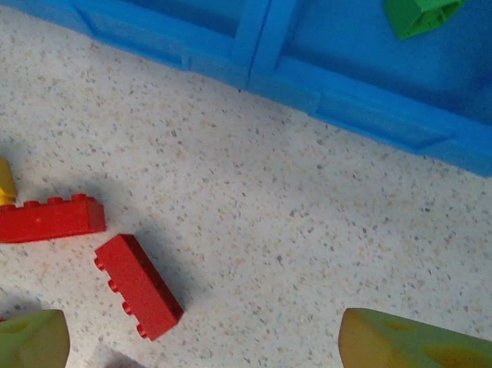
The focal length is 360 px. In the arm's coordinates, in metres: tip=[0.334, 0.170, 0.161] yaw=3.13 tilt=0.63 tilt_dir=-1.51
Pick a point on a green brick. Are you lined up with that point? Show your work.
Green brick: pixel (426, 3)
Spot straight below the gripper: (214, 284)
Error right in the picture ≈ 0.132 m
Error up in the picture ≈ 0.170 m
Picture right, in the arm's axes = (cos(yaw), sin(yaw)) = (cos(3.13), sin(3.13)) = (-1.000, 0.012)
Picture up, in the arm's axes = (-sin(yaw), cos(yaw)) = (-0.012, -1.000)
Move = error right × picture right + error up × picture up = 0.132 × (-1.000, 0.012) + 0.170 × (-0.012, -1.000) = (-0.134, -0.168) m
Target = tip + move = (0.334, 0.170) + (-0.134, -0.168) = (0.200, 0.002) m
Distance to move = √((-0.134)² + (-0.168)²) = 0.215 m
Lined up (within 0.02 m)? 0.215 ≥ 0.02, so no
